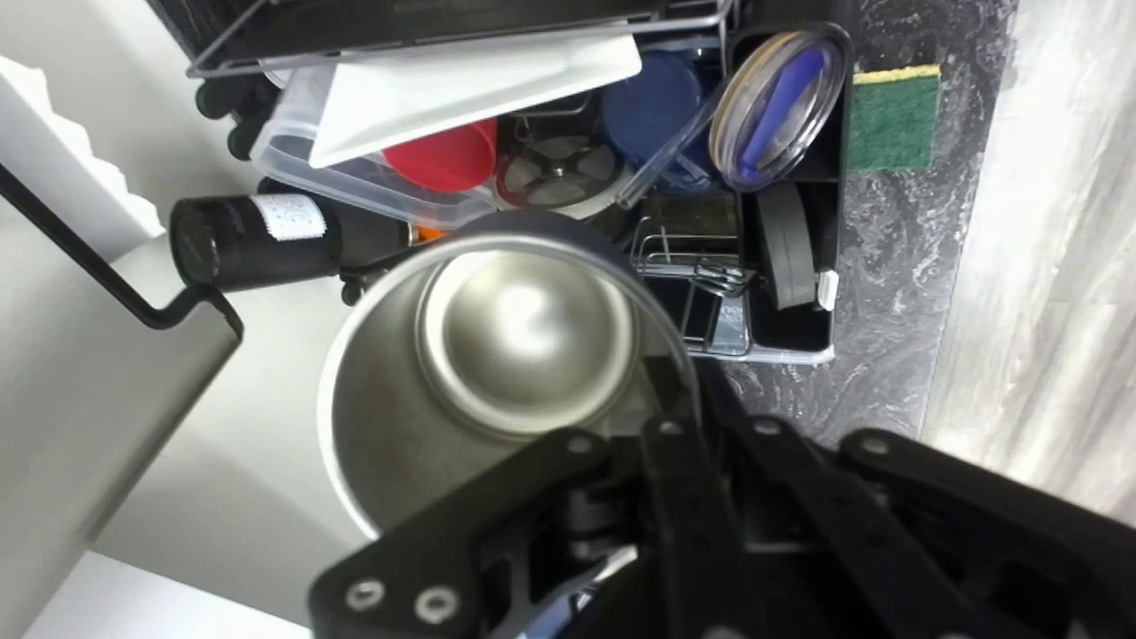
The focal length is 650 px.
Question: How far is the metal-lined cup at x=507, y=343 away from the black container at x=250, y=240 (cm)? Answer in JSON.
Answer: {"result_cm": 38.8}

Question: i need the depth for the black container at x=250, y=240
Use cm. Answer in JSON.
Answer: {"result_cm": 51.9}

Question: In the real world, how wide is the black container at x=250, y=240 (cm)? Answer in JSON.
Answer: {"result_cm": 7.4}

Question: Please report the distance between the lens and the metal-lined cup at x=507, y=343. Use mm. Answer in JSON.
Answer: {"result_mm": 216}

